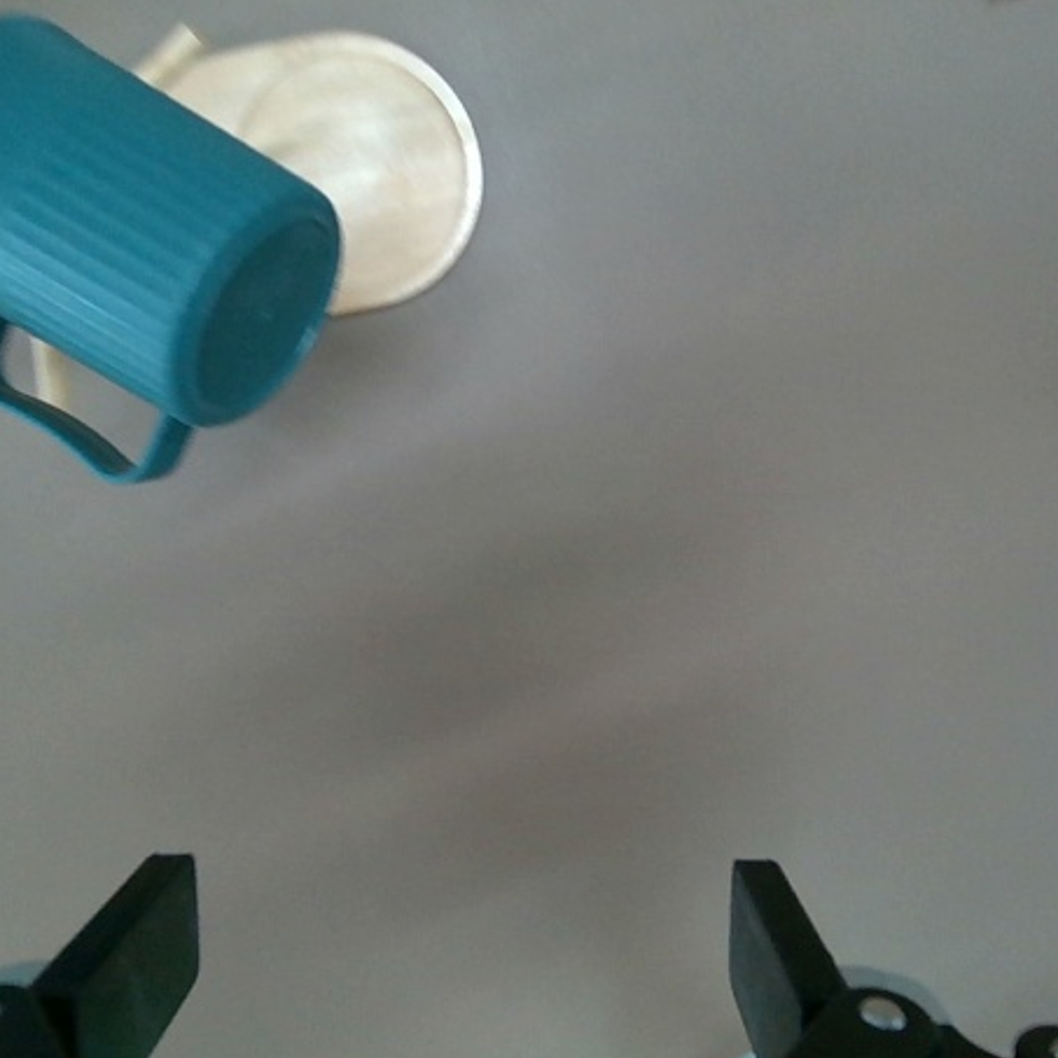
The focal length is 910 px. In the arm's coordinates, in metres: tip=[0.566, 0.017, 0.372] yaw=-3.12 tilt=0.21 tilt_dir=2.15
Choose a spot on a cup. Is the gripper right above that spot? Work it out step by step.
Cup: pixel (101, 227)
Spot straight below the gripper: (435, 472)
Gap right in the image ≈ -0.084 m
Gap up in the image ≈ 0.119 m
Image right, in the arm's axes = (cos(yaw), sin(yaw)) = (cos(-3.12), sin(-3.12)) = (-1.000, -0.022)
Image up, in the arm's axes = (-sin(yaw), cos(yaw)) = (0.022, -1.000)
Move = gap right × image right + gap up × image up = -0.084 × (-1.000, -0.022) + 0.119 × (0.022, -1.000) = (0.087, -0.117) m
Goal = tip + move = (0.566, 0.017) + (0.087, -0.117) = (0.653, -0.100) m
Length of the move = √(0.087² + (-0.117)²) = 0.146 m
Lined up (within 0.02 m)? 0.146 ≥ 0.02, so no
